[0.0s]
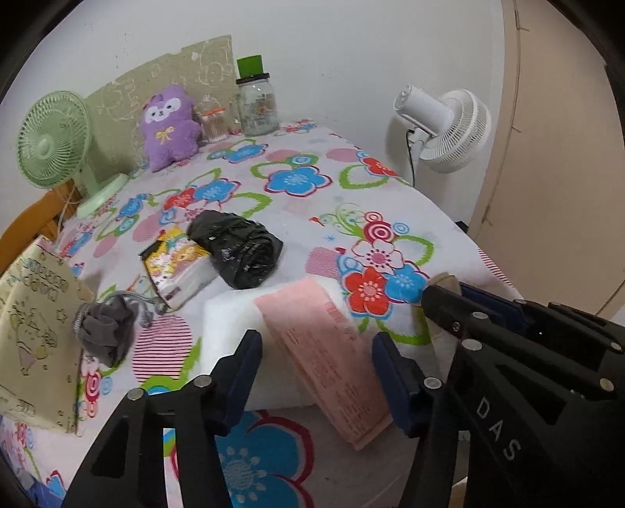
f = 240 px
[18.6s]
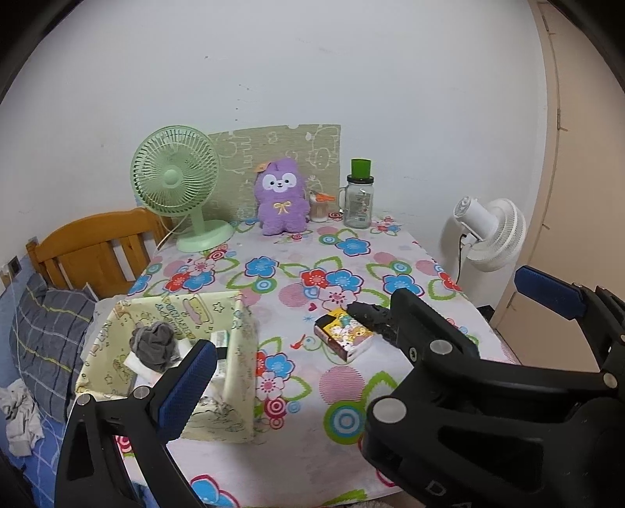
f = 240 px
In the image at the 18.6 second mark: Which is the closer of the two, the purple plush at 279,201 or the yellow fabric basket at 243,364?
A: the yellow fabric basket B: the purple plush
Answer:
A
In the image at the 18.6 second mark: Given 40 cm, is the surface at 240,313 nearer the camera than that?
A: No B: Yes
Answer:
B
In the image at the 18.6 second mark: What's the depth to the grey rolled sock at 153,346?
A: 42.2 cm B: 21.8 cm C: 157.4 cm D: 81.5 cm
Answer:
B
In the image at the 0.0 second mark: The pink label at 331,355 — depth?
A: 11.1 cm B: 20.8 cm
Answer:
A
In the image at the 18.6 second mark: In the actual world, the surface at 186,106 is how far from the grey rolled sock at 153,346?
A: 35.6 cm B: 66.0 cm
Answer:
B
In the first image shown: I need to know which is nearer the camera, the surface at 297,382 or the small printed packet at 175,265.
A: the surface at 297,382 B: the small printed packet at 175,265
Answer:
A
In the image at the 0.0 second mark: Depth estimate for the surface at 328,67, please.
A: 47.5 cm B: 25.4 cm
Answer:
A
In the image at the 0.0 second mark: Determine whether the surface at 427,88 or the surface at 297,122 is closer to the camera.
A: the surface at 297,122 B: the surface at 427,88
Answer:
A
